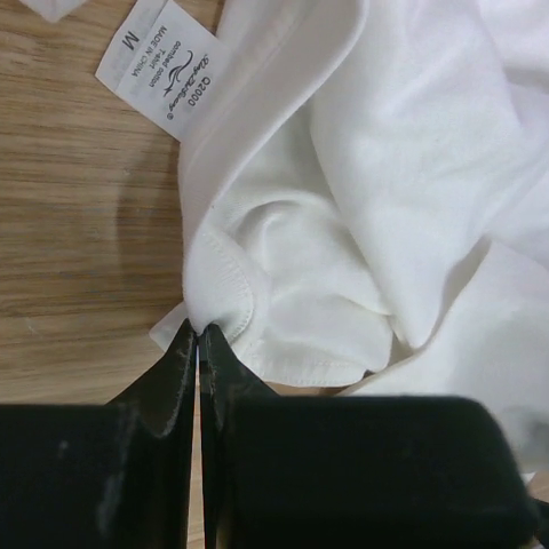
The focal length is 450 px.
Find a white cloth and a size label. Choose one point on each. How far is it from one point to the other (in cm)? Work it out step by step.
White cloth: at (378, 166), depth: about 13.1 cm
Size label: at (169, 80), depth: about 12.9 cm
Offset in the image plane: about 6.6 cm
Depth offset = 13.1 - 12.9 = 0.2 cm
Total distance = sqrt(offset in the image plane^2 + depth offset^2) = sqrt(6.6^2 + 0.2^2) = 6.6 cm
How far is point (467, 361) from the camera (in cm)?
19.7
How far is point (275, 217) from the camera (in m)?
0.145
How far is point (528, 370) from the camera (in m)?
0.206
